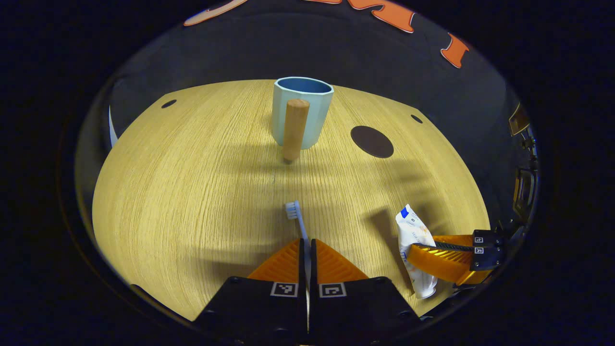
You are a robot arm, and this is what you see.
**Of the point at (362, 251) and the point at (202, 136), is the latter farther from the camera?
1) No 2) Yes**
2

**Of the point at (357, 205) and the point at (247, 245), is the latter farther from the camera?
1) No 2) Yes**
1

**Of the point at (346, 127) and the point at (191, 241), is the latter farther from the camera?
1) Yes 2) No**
2

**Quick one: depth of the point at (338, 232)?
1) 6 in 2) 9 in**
1

